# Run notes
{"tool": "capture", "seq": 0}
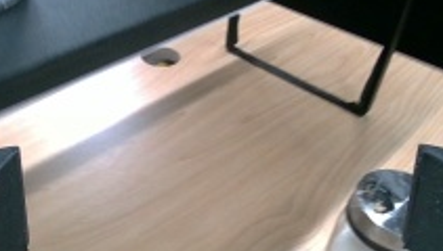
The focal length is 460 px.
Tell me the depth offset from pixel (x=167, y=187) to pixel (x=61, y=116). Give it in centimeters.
7.6

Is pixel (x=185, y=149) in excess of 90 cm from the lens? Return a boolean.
false

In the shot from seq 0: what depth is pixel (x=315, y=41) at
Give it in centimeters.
72.9

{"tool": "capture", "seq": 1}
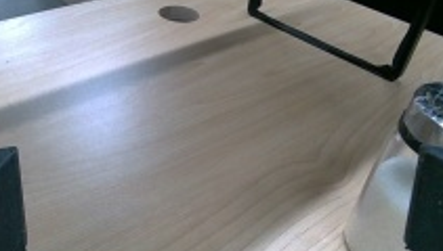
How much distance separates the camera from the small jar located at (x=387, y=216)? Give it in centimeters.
28.5

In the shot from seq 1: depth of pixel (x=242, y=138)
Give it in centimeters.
40.9

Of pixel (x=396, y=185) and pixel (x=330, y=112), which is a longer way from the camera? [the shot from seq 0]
pixel (x=330, y=112)

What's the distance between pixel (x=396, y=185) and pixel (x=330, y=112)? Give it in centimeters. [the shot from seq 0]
27.6

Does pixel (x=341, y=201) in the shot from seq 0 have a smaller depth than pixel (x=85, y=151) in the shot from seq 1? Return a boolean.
false

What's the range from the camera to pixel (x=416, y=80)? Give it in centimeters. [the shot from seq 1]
54.9

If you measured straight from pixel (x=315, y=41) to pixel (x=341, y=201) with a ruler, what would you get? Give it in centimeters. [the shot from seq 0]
34.0

